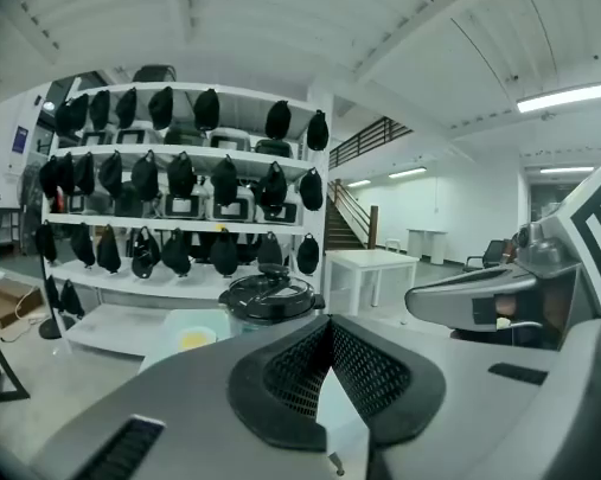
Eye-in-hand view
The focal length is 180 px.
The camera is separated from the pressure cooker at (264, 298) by forty-two centimetres.
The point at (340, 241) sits four hundred forty-three centimetres from the camera.
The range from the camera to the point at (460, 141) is two hundred twenty-five centimetres.
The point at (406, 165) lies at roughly four hundred ten centimetres from the camera.
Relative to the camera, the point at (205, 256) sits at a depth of two hundred eleven centimetres.
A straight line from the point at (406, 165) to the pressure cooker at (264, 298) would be five hundred eighteen centimetres long.
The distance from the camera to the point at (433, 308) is nine centimetres.
